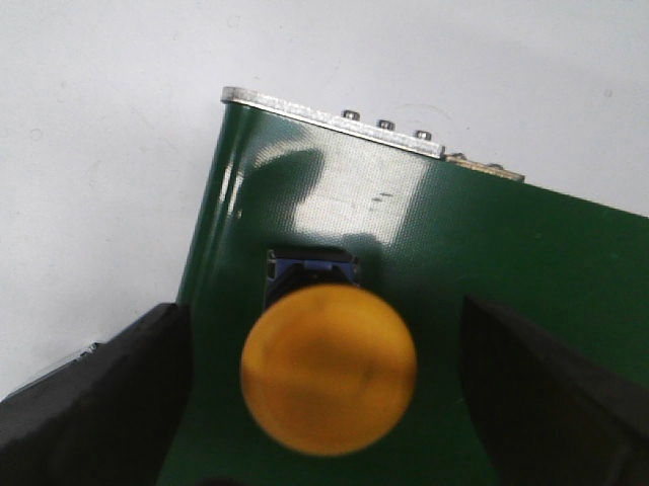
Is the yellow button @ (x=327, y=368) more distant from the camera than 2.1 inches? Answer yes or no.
yes
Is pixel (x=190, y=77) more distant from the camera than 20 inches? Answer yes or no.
no
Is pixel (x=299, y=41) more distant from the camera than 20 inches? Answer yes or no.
no
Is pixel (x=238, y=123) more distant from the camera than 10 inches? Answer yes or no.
no
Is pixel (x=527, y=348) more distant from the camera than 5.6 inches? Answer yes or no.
no
